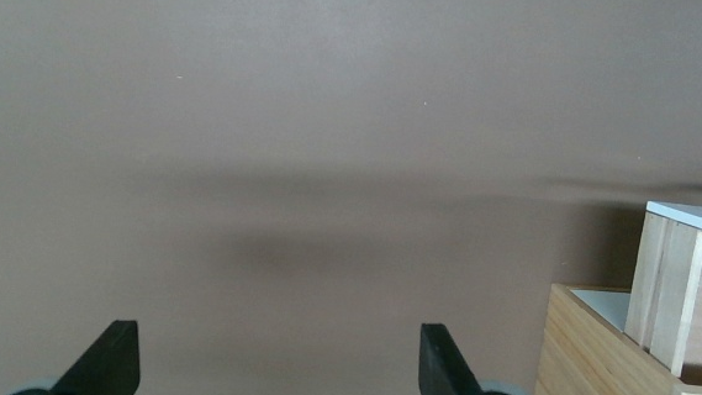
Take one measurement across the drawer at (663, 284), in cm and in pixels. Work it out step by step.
Real size ≈ 13.6 cm
Edge pixels: (663, 203), (663, 363)
Size in the image = 363 − 203 = 160 px
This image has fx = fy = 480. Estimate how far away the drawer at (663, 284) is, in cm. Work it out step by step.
Depth = focal length × real size / size in the image = 480 × 13.6 / 160 = 40.8 cm
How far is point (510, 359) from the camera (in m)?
0.583
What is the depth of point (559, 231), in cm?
55.7
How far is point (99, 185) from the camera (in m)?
0.548
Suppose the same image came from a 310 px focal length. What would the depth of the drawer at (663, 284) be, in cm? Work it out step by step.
Depth = focal length × real size / size in the image = 310 × 13.6 / 160 = 26.4 cm
